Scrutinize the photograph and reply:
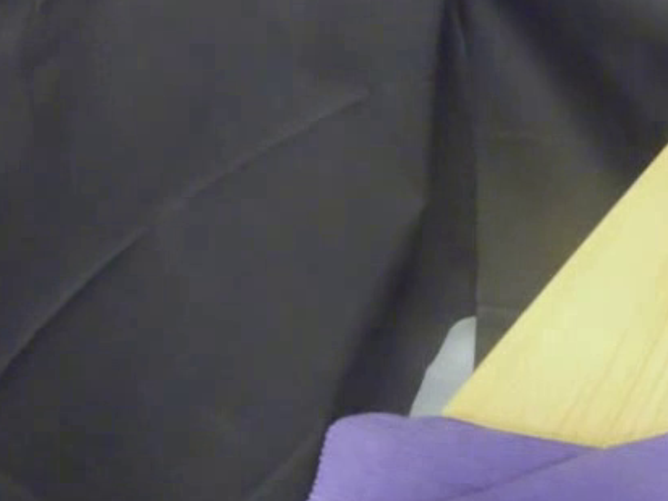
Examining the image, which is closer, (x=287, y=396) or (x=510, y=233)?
(x=287, y=396)

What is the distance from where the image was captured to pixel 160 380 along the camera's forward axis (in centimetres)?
56.8

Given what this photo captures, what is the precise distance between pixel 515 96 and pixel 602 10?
9.21 inches

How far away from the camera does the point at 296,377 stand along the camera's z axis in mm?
712

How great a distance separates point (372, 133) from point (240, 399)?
44.3 cm

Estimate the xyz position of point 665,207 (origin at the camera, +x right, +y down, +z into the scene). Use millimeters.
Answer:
(197, -39, 269)

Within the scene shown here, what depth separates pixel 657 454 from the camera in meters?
0.135

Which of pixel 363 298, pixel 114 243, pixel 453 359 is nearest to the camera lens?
pixel 114 243

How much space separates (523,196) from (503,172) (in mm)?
61

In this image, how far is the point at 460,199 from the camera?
2.911 feet

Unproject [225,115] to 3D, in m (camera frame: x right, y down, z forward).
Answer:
(-0.131, -0.175, 0.567)

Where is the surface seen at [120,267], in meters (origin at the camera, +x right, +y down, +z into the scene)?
(-0.231, 0.009, 0.523)

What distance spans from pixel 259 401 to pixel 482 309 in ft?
1.793

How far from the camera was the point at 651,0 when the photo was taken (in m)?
0.511

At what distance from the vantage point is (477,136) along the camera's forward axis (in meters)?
0.873

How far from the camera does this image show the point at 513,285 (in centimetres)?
97.2

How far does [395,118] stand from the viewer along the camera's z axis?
737 millimetres

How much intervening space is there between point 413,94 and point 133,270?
47.7 cm

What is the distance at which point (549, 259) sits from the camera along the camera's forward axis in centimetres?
90.7

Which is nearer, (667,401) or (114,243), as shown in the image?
(667,401)

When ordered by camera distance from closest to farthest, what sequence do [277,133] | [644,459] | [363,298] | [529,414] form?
[644,459] → [529,414] → [277,133] → [363,298]

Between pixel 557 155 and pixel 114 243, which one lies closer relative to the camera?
pixel 114 243

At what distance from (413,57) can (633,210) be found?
0.544m
